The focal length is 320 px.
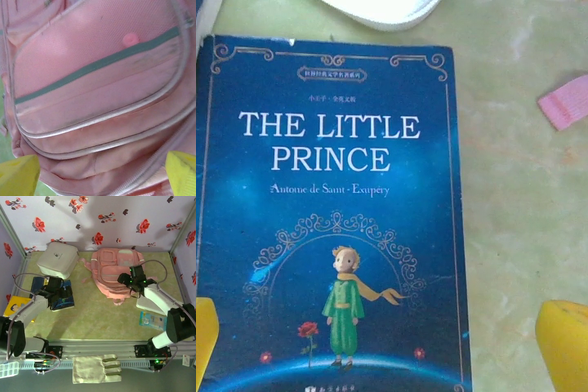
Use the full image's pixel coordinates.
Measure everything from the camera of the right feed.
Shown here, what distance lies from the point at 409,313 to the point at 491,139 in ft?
0.396

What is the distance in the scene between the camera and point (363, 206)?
0.576ft

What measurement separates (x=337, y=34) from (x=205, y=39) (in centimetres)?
7.6

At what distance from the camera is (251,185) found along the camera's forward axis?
16.6 cm

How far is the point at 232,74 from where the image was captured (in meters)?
0.174

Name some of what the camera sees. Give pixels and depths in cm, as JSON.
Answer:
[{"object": "blue book", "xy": [328, 212], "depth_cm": 17.1}]

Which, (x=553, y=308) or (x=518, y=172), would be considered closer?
(x=553, y=308)

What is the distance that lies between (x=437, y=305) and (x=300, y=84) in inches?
5.69

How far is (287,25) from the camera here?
193 mm

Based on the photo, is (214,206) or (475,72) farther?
(475,72)

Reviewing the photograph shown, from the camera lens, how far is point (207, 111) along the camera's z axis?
0.168m

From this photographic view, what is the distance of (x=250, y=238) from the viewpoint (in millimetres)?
162

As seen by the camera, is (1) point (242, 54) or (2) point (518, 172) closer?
(1) point (242, 54)

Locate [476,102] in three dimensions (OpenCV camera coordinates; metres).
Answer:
(0.055, -0.061, 0.214)

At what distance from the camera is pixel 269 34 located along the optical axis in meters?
0.189

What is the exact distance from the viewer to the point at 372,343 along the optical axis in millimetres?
164

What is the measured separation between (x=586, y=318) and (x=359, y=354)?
0.115 m

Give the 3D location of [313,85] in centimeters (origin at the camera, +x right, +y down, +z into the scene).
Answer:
(-4.5, -6.4, 18.1)
